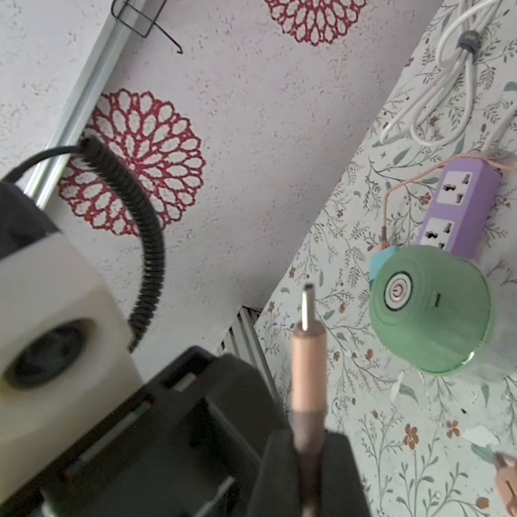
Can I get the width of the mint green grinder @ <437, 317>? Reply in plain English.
The width of the mint green grinder @ <437, 317> is 9.7 centimetres.
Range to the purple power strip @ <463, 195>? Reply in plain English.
From where the picture was taken, the purple power strip @ <463, 195> is about 42.7 centimetres away.
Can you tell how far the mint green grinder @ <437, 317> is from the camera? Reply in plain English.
Seen from the camera, the mint green grinder @ <437, 317> lies at a depth of 30.2 centimetres.
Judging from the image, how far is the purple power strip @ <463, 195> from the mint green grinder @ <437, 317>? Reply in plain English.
The distance from the purple power strip @ <463, 195> to the mint green grinder @ <437, 317> is 16.3 centimetres.
